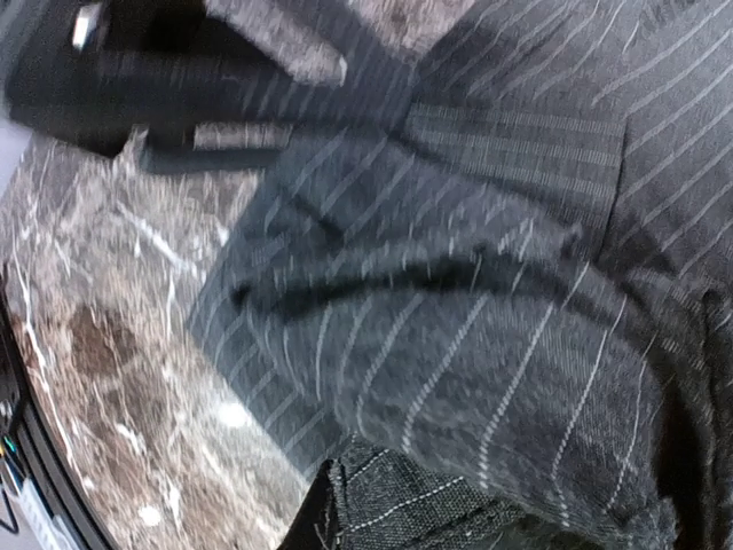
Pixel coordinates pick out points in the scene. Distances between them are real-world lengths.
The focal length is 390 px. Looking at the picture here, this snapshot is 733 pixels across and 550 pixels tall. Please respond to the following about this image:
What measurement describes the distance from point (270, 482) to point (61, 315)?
0.212m

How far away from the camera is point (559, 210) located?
0.395 ft

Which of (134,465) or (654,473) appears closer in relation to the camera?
(654,473)

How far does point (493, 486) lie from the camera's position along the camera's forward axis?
9.4 centimetres

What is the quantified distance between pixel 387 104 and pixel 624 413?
0.098 metres

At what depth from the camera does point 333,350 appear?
118 mm

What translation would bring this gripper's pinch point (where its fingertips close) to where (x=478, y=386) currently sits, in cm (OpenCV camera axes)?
(3.2, -2.2, 0.5)

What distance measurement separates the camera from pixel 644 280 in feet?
0.350

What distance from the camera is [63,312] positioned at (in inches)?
9.47

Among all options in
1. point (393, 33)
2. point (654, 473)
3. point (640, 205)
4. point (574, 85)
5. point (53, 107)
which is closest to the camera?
point (53, 107)

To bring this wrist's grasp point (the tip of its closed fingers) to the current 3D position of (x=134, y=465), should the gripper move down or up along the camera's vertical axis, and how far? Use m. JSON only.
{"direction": "down", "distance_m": 0.063}

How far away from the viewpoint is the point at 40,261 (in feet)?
0.876

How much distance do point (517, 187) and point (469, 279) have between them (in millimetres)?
44

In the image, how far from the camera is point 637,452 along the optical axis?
0.079 m

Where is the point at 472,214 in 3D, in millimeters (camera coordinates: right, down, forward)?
(35, -18, 114)

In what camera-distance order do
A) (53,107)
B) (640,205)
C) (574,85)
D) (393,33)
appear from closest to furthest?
(53,107), (640,205), (574,85), (393,33)

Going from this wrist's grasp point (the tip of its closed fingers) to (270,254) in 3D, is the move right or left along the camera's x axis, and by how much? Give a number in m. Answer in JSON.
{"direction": "left", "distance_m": 0.032}

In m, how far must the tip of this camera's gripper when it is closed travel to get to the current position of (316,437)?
0.040

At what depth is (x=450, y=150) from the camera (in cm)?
14.1

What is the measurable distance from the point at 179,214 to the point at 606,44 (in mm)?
240

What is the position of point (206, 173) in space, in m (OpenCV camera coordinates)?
(-0.051, -0.035, 0.125)

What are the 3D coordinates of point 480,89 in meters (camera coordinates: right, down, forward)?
(0.053, -0.080, 0.150)

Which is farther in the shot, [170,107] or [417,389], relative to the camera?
[417,389]

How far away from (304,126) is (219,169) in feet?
0.197

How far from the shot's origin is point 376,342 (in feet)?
0.368

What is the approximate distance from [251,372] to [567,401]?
11.6 centimetres
